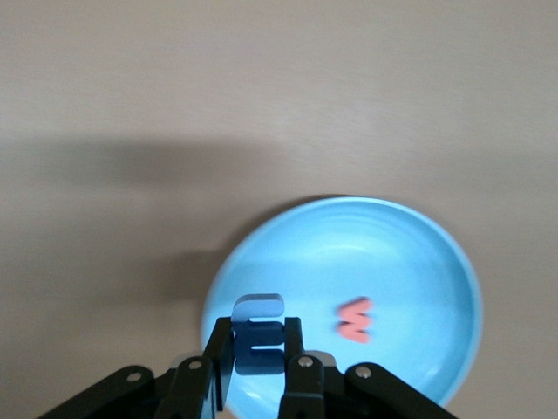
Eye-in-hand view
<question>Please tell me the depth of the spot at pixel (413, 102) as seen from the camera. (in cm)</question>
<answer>23.5 cm</answer>
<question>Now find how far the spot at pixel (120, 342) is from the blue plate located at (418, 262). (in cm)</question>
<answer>22.9 cm</answer>
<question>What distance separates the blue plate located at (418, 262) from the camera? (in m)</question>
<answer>0.248 m</answer>
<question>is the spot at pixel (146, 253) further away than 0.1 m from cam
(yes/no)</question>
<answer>yes</answer>
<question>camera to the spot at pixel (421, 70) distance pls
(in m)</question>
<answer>0.232 m</answer>
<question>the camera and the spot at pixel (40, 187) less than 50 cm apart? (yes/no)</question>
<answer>yes</answer>
